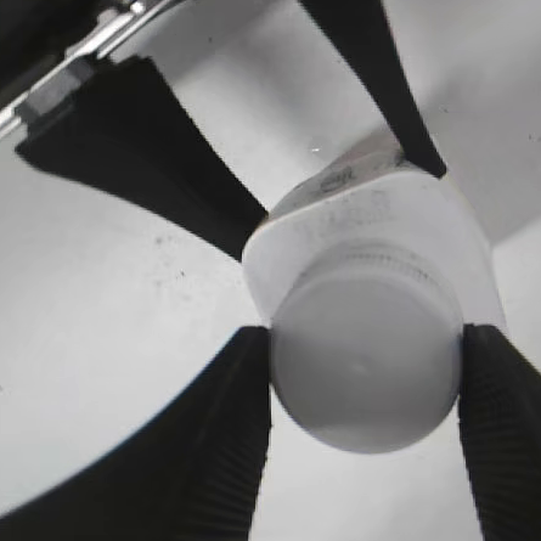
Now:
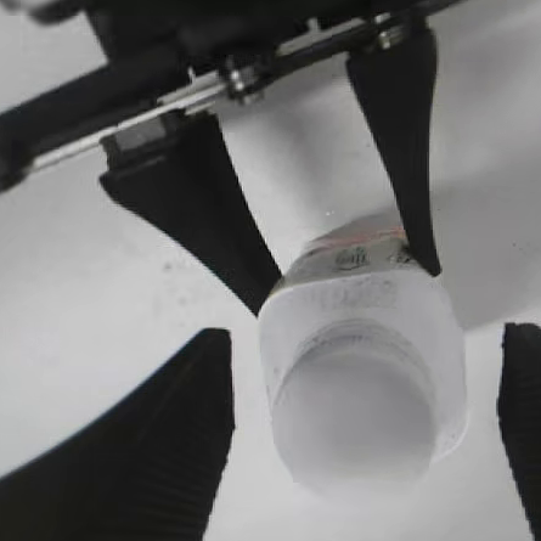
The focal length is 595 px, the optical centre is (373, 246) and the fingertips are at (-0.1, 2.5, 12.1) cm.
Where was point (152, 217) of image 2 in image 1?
[89, 179]
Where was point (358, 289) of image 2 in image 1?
[344, 208]
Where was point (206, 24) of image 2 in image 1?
out of view
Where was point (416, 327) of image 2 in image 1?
[422, 236]
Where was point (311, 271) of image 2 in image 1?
[292, 202]
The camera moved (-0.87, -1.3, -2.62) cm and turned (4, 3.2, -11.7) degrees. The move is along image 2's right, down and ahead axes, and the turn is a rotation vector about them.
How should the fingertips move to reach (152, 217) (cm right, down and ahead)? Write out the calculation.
In image 1: (89, 179)
Lens distortion: small
With the camera's turn undone = (89, 179) rotated by (-4, -3.2, 11.7) degrees = (66, 159)
Shift in x = 66 - 152 = -86 px
Pixels from centre = 66 - 373 = -307 px
Depth = (focal length * move right - pixels from centre * move ahead) / shift = (595 * (-0.87) - (-307) * (-2.62)) / (-86) = (-517.65 - 804.34) / (-86) = -1321.99 / (-86) = 15.4 cm
Right of the camera = (x - centre x) * depth / focal length = (152 - 373) * 15.4 / 595 = -5.7 cm
Down from the camera = (y - centre y) * depth / focal length = (217 - 246) * 15.4 / 595 = -0.8 cm
From the fingertips = (right, down, depth) - fingertips = (-5.7, -0.8, 15.4) - (-0.1, 2.5, 12.1) = (-5.6, -3.3, 3.3) cm
If I closed now, would that point be between the fingertips? no
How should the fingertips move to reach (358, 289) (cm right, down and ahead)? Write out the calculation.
In image 1: (344, 208)
Lens distortion: small
With the camera's turn undone = (344, 208) rotated by (-4, -3.2, 11.7) degrees = (315, 241)
Shift in y = 241 - 289 = -48 px
Pixels from centre = 241 - 246 = -5 px
Depth = (focal length * move down - pixels from centre * move ahead) / shift = (595 * (-1.3) - (-5) * (-2.62)) / (-48) = (-773.5 - 13.1) / (-48) = -786.6 / (-48) = 16.4 cm
Right of the camera = (x - centre x) * depth / focal length = (358 - 373) * 16.4 / 595 = -0.4 cm
Down from the camera = (y - centre y) * depth / focal length = (289 - 246) * 16.4 / 595 = 1.2 cm
From the fingertips = (right, down, depth) - fingertips = (-0.4, 1.2, 16.4) - (-0.1, 2.5, 12.1) = (-0.3, -1.3, 4.3) cm
If I closed now, would that point be between the fingertips? no
